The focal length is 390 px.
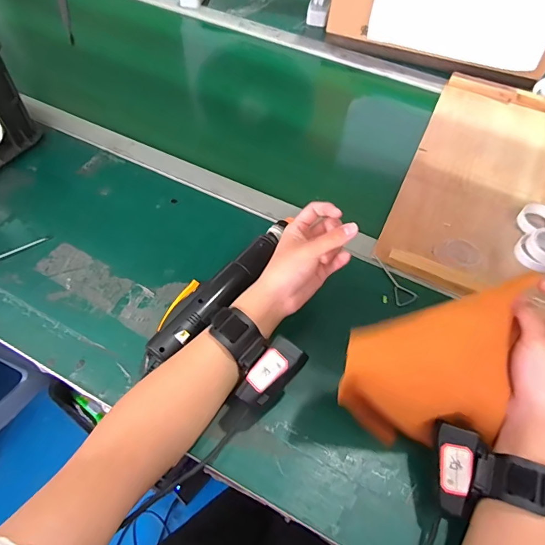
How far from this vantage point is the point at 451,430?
1.131ft

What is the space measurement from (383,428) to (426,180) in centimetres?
37.7

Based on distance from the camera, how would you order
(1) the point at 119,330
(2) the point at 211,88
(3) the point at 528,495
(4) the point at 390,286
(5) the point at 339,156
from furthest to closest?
(2) the point at 211,88
(5) the point at 339,156
(4) the point at 390,286
(1) the point at 119,330
(3) the point at 528,495

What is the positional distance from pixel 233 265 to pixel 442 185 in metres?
0.35

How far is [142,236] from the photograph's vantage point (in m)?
0.52

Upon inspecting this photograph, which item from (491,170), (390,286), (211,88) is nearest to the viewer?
(390,286)

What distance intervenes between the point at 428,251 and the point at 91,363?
42.8cm

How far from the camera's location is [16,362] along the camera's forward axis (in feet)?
2.98

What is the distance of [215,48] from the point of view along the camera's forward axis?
99.7 centimetres

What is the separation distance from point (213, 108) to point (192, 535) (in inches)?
42.00

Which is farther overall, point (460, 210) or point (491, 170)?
point (491, 170)

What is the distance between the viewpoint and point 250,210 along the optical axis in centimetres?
55.4

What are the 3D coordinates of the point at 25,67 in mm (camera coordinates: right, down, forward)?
(-868, -722, 1358)

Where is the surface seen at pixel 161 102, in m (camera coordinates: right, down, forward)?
(-0.330, -0.505, 1.154)

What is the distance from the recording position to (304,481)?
0.37 m

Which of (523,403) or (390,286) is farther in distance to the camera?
(390,286)

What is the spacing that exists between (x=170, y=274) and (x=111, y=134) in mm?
290

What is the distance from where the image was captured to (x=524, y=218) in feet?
1.80

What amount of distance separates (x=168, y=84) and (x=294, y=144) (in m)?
0.41

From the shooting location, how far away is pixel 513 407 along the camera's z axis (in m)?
0.33

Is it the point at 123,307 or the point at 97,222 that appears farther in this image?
the point at 97,222

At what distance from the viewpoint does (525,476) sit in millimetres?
304

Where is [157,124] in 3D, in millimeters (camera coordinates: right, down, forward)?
(-352, -454, 1192)
